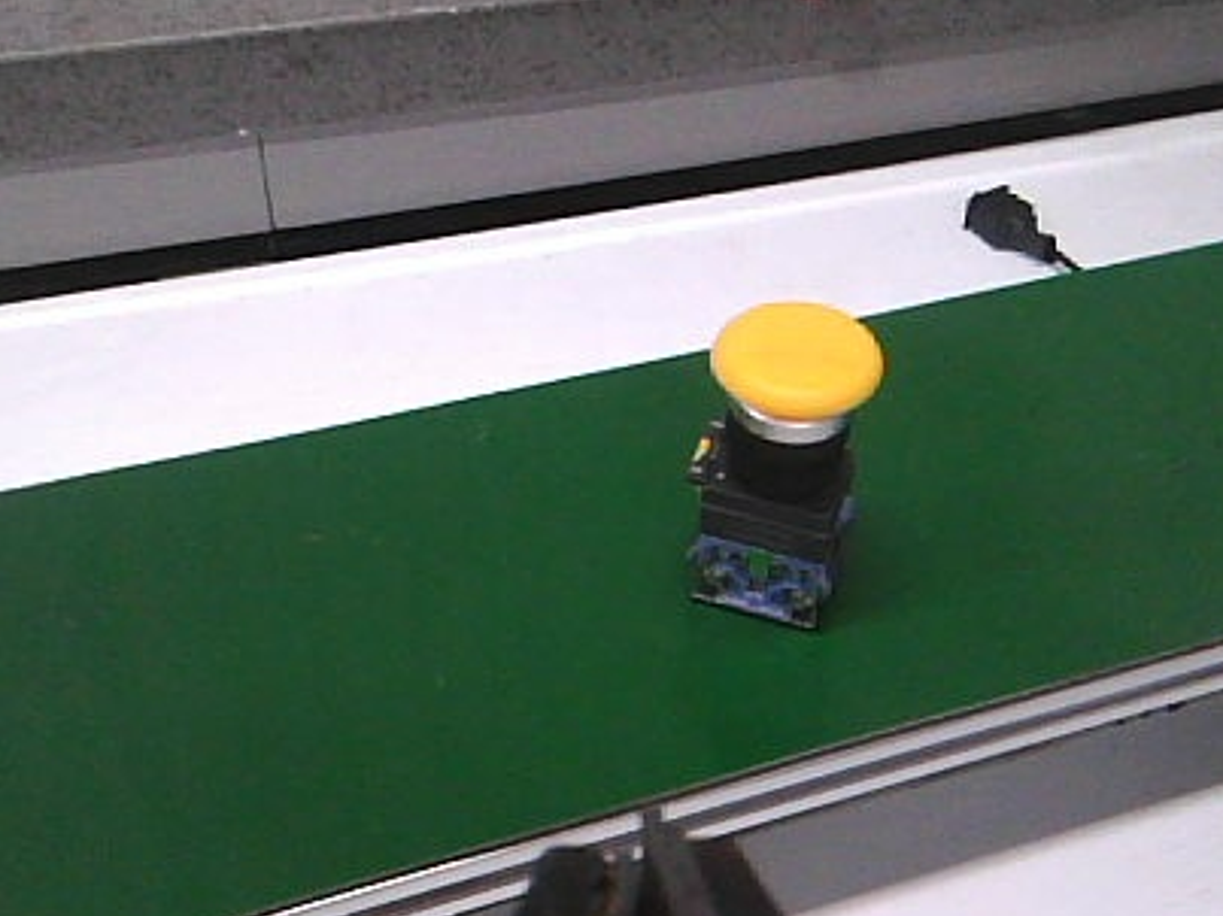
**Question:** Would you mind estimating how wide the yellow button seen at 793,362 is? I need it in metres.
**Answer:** 0.035

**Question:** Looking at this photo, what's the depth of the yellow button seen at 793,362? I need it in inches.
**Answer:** 12.2

